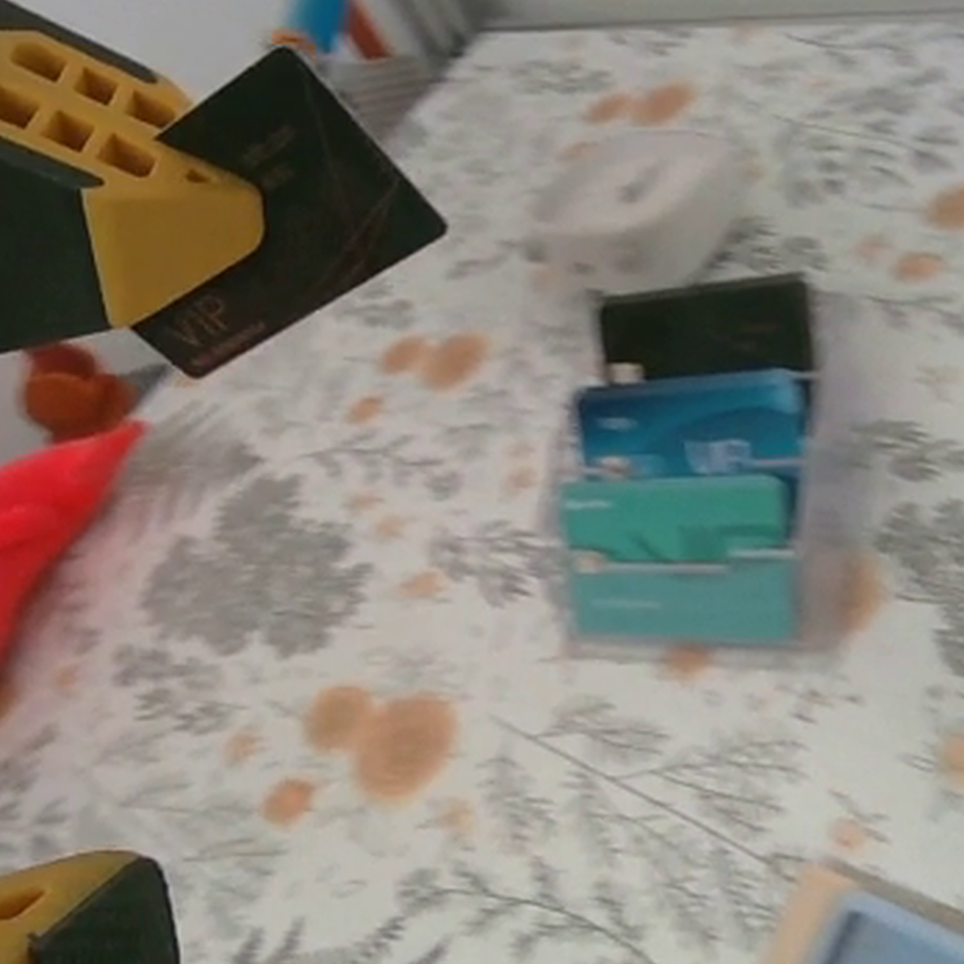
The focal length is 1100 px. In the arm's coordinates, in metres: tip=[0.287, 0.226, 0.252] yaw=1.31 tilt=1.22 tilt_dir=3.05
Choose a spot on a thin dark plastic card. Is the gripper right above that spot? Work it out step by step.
Thin dark plastic card: at (300, 203)
Where the gripper would land: below the image
Offset right in the image ~ -0.076 m
Offset up in the image ~ 0.175 m
Image right, in the arm's axes = (cos(yaw), sin(yaw)) = (cos(1.31), sin(1.31)) = (0.258, 0.966)
Image up, in the arm's axes = (-sin(yaw), cos(yaw)) = (-0.966, 0.258)
Move = offset right * image right + offset up * image up = -0.076 * (0.258, 0.966) + 0.175 * (-0.966, 0.258) = (-0.189, -0.028) m
Goal = tip + move = (0.287, 0.226) + (-0.189, -0.028) = (0.098, 0.198) m
Length of the move = sqrt((-0.189)**2 + (-0.028)**2) = 0.191 m
Lined up (within 0.02 m)? 0.191 >= 0.02, so no
